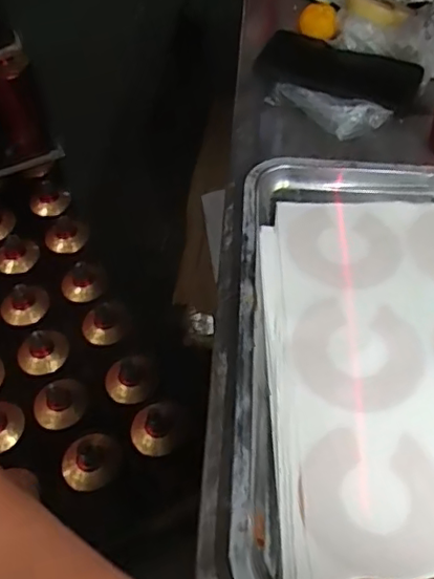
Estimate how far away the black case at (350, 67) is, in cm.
64.1
